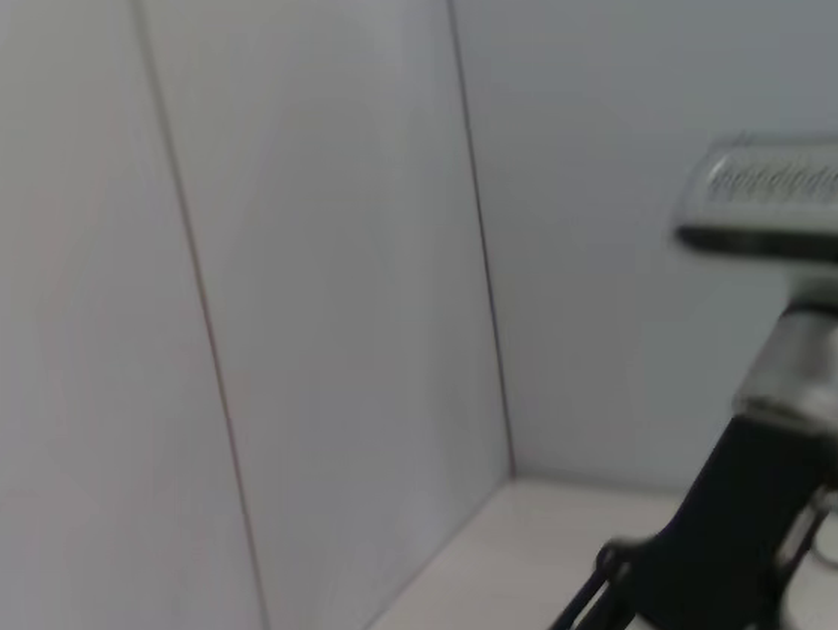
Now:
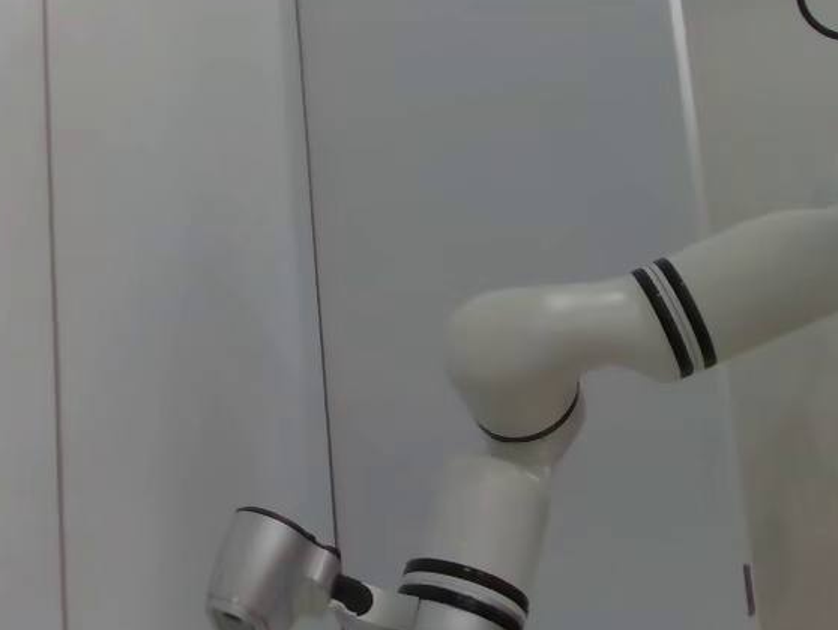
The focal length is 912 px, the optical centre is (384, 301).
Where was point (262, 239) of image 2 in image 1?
[388, 9]
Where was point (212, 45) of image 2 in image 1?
out of view
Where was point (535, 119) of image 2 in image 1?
out of view
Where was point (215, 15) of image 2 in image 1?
out of view
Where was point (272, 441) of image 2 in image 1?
[416, 242]
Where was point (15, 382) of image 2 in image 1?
[140, 263]
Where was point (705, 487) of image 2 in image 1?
out of view
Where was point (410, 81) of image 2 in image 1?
out of view
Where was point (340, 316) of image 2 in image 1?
[482, 83]
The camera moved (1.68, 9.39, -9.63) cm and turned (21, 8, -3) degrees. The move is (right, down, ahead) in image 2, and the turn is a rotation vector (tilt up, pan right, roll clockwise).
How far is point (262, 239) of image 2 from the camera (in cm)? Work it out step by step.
In image 1: (388, 9)
Lens distortion: small
Corrected for the turn = (388, 9) rotated by (-21, -8, 3) degrees = (267, 349)
Shift in y = 349 - 239 = 110 px
Pixels from centre = 349 - 301 = 48 px
Depth = (focal length * move down - pixels from centre * move ahead) / shift = (912 * 9.39 - 48 * (-9.63)) / 110 = (8563.68 - (-462.24)) / 110 = 9025.92 / 110 = 82.1 cm
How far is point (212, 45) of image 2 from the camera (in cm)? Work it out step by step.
In image 1: out of view, so can't triangulate
Depth by eye: about 78.7 cm
